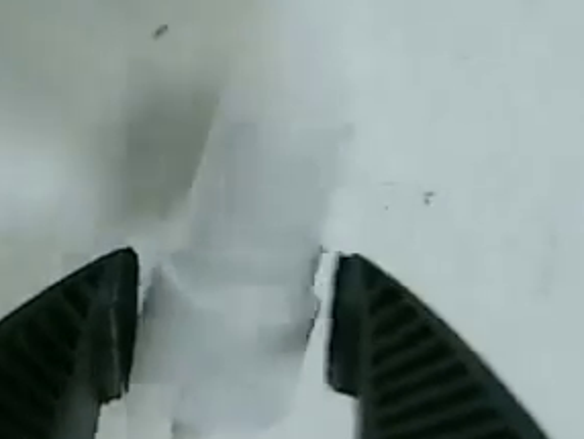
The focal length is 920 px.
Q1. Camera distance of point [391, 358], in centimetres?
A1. 11.4 centimetres

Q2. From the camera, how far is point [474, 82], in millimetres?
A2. 141 millimetres

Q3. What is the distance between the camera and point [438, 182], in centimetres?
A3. 14.8 centimetres

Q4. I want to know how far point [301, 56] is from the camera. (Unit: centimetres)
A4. 13.7 centimetres

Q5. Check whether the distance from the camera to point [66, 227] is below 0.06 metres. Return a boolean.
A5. false

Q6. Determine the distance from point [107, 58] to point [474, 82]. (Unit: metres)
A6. 0.055 metres

